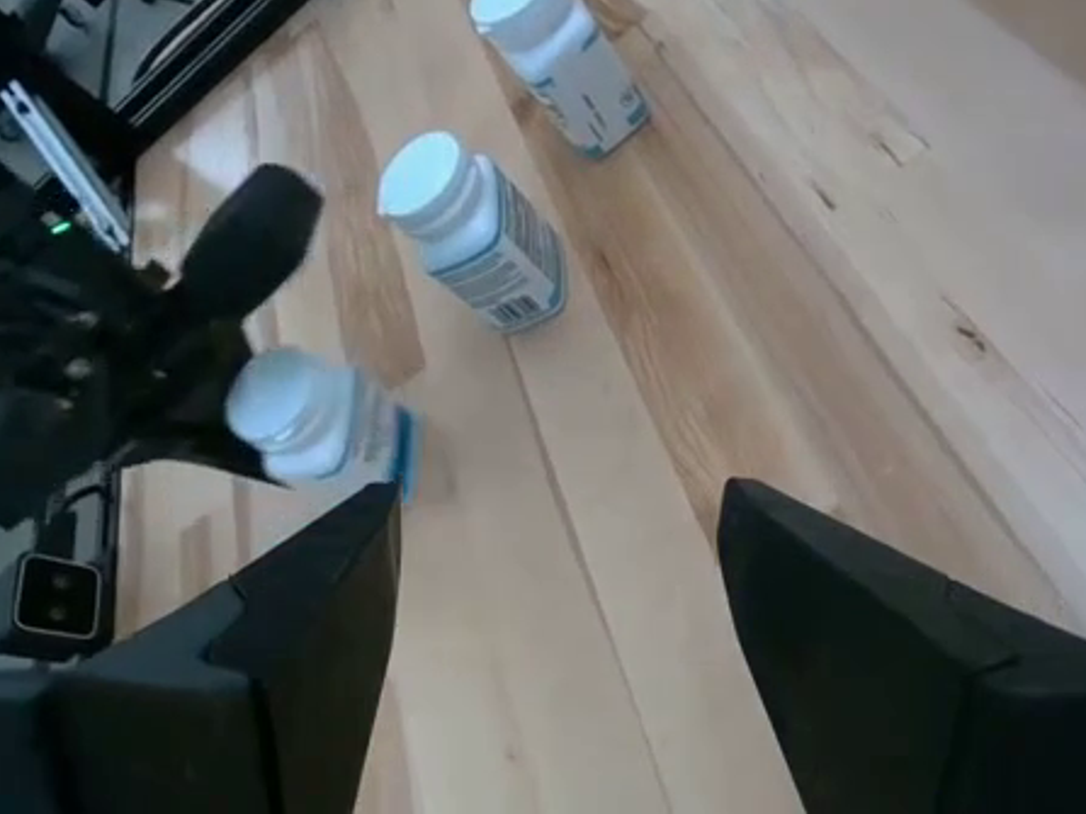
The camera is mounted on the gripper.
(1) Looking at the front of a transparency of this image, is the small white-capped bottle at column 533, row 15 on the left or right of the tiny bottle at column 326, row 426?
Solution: right
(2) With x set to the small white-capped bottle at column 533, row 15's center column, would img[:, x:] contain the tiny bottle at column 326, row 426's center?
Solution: no
